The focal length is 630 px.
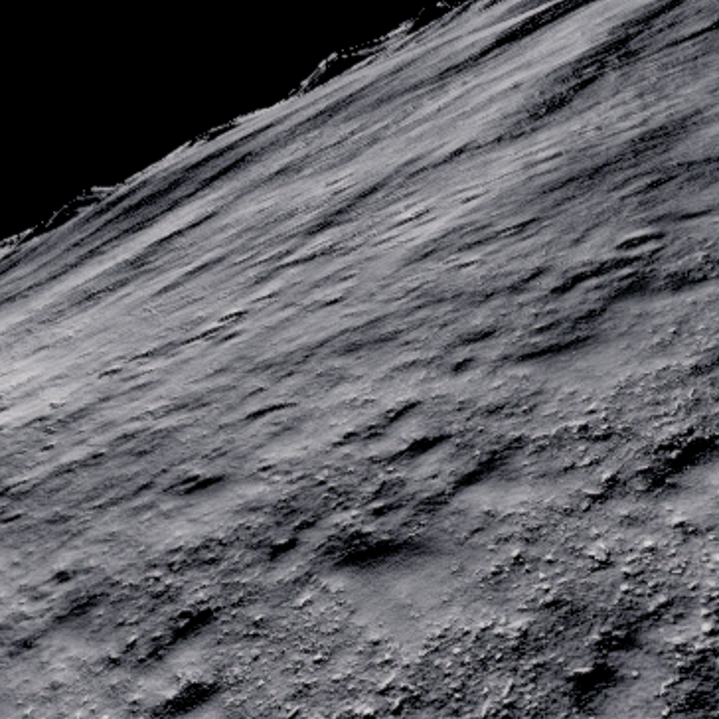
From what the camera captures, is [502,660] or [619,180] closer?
[502,660]

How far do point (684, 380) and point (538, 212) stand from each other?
313 inches

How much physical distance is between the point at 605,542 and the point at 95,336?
2288 centimetres

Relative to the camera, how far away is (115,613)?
8.00 m

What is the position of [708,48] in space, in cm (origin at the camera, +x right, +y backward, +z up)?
(1087, -2054, 961)

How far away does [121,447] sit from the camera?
12779 mm

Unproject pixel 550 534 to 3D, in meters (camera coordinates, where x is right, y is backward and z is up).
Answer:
(1.91, -6.22, -1.77)

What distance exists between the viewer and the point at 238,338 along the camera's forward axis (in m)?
16.2

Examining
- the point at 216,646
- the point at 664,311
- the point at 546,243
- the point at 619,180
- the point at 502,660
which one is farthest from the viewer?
the point at 619,180

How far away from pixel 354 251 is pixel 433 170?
6.37m

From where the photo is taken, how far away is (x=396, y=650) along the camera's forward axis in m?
5.74

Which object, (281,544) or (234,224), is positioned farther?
(234,224)

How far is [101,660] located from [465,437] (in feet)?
17.2

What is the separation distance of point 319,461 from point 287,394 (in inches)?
112

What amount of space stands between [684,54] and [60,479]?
873 inches

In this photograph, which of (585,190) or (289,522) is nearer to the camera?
(289,522)

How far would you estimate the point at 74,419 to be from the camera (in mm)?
15834

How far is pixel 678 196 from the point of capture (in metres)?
12.0

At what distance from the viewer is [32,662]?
7.76m

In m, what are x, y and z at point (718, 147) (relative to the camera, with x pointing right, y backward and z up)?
(7.33, -13.30, 4.29)

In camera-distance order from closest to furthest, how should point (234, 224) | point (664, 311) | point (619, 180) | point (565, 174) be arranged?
point (664, 311) → point (619, 180) → point (565, 174) → point (234, 224)

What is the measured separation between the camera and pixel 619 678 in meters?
4.69

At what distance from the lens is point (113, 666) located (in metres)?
7.13
